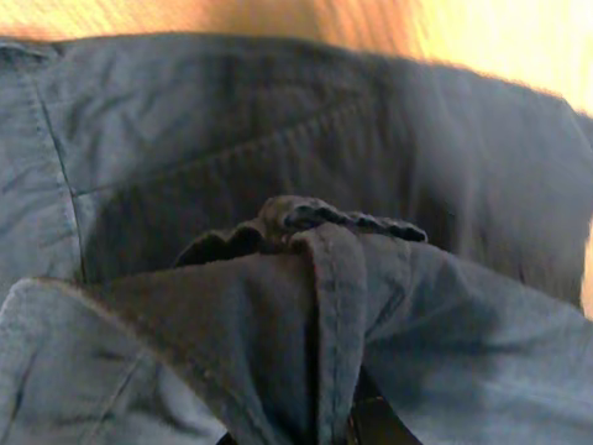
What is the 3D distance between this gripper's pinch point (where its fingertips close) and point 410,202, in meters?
0.19

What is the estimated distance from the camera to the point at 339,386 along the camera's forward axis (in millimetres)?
73

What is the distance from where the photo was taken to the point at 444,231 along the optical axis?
0.28 meters

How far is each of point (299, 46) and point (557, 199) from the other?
0.28 m

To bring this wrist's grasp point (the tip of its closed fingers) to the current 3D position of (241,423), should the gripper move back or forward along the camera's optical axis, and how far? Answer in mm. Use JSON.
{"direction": "back", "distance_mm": 33}

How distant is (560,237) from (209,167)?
332 millimetres

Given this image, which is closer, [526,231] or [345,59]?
[345,59]

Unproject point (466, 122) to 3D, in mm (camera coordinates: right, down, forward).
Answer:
(120, -70, 278)

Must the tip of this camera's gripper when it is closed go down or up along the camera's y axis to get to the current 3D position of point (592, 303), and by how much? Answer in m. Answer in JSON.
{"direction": "down", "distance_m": 0.053}

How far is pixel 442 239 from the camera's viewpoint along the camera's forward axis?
0.924 ft

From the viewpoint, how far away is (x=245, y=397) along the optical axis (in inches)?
3.02

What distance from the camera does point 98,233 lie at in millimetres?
178

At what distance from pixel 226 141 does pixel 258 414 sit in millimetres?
157

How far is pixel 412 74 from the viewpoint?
0.25m

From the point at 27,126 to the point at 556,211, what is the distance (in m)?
0.39

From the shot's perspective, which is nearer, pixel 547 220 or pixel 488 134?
pixel 488 134

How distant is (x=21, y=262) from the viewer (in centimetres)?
16.7

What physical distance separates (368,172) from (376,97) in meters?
0.04

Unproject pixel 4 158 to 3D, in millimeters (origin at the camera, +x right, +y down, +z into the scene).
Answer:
(-113, -25, 160)

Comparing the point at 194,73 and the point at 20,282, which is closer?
the point at 20,282

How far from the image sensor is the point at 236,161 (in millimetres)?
204

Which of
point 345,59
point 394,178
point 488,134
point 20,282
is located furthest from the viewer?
point 488,134

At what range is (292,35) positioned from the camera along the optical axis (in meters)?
0.21

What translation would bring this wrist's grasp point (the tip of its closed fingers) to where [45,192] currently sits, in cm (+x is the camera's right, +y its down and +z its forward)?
(-10.6, -4.6, 7.2)

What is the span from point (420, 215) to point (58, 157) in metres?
0.21

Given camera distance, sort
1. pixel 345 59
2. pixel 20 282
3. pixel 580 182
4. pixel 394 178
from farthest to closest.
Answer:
pixel 580 182 > pixel 394 178 > pixel 345 59 > pixel 20 282

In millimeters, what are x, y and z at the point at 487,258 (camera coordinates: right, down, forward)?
(152, 29, 312)
